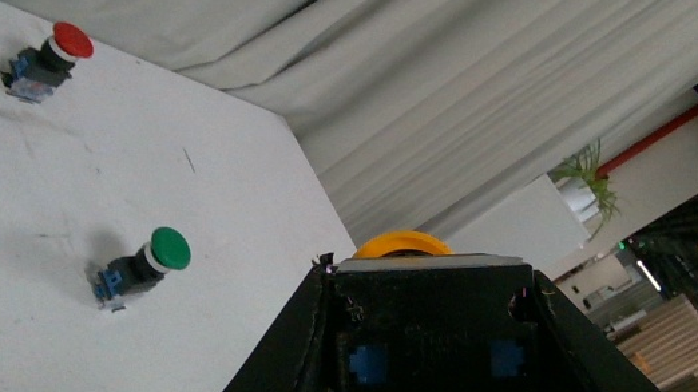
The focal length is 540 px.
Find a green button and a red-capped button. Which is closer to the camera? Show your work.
Green button: pixel (169, 246), depth: about 41.4 cm
Red-capped button: pixel (71, 39), depth: about 46.6 cm
Compare the depths: 41.4 < 46.6
Closer to the camera: green button
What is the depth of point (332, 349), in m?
0.08
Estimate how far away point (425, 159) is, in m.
1.38
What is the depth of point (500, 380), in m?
0.08
